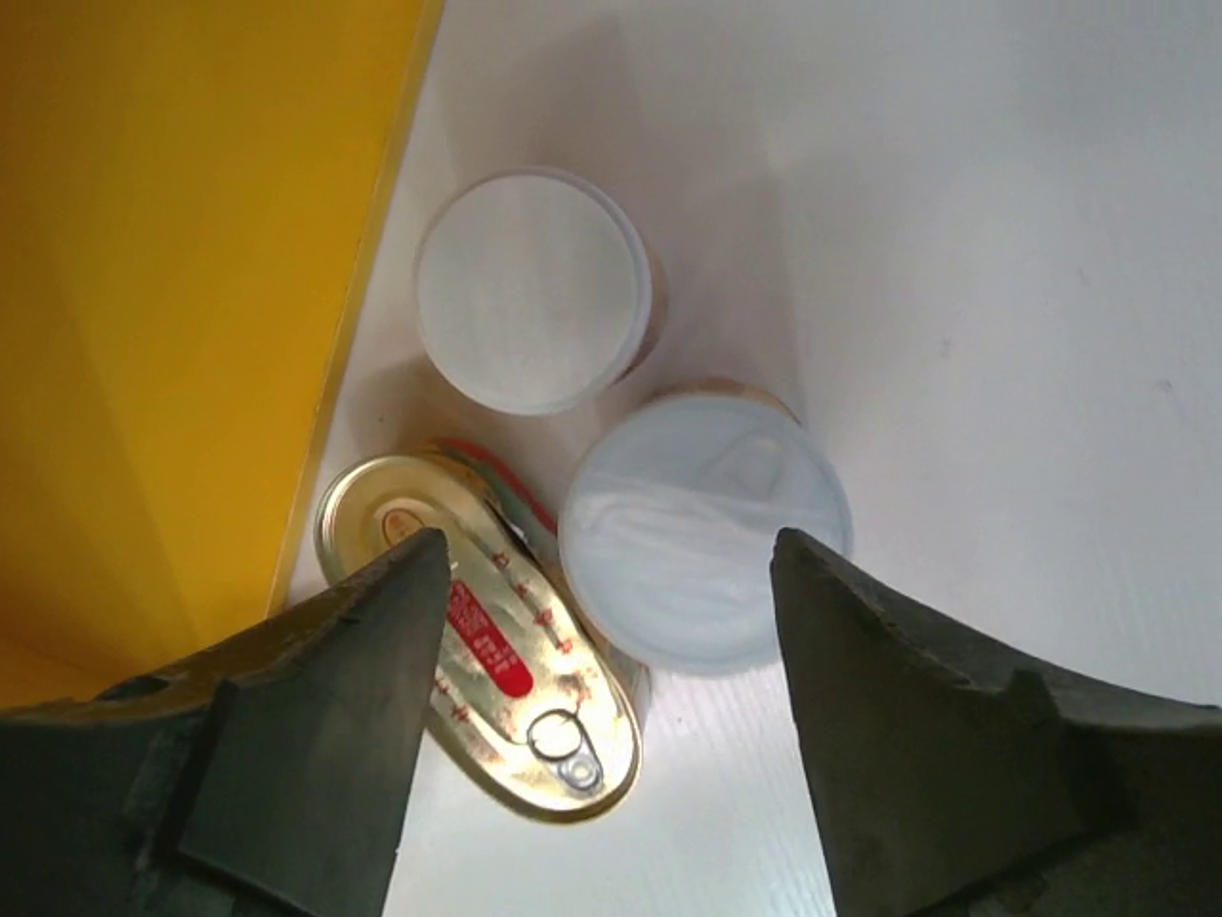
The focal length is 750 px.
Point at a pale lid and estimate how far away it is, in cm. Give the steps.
Position in the image: (680, 501)
Edge pixels: (621, 647), (778, 411)
Size in pixels = sqrt((778 - 621)**2 + (647 - 411)**2) = 283 px
Real size ~ 7.5 cm
Distance = focal length * real size / size in pixels = 750 * 7.5 / 283 = 19.9 cm
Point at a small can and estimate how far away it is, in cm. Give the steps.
Position in the image: (531, 711)
Edge pixels: (379, 459), (613, 805)
Size in pixels = sqrt((613 - 379)**2 + (805 - 459)**2) = 418 px
Real size ~ 14.4 cm
Distance = focal length * real size / size in pixels = 750 * 14.4 / 418 = 25.8 cm
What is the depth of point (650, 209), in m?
0.262
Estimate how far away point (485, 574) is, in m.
0.254
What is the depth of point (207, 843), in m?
0.062
